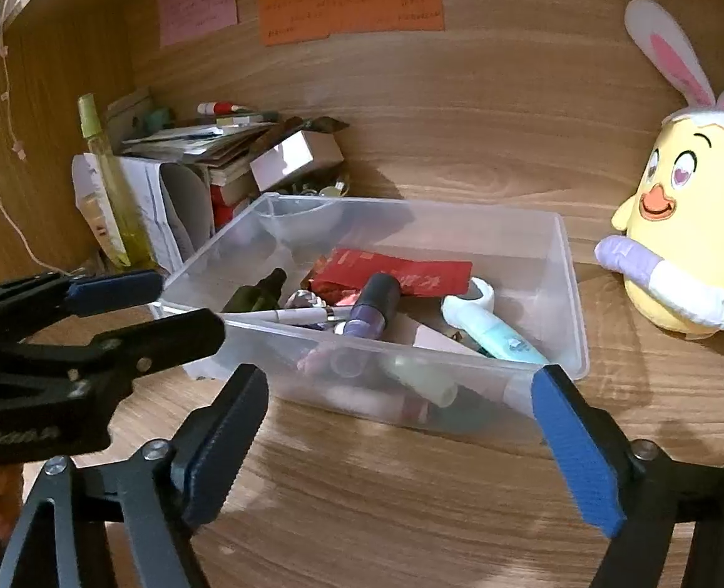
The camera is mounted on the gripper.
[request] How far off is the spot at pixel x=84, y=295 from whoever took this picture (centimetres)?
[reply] Roughly 15.9 centimetres.
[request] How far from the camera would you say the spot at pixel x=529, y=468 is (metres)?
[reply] Approximately 0.188 metres.
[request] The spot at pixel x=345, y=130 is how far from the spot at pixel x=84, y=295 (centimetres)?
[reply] Somewhere around 31.7 centimetres.
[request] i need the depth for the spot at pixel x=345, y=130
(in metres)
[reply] I'd estimate 0.392 metres.
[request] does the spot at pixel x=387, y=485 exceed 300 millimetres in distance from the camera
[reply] No
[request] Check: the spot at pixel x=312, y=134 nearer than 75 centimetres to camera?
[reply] Yes
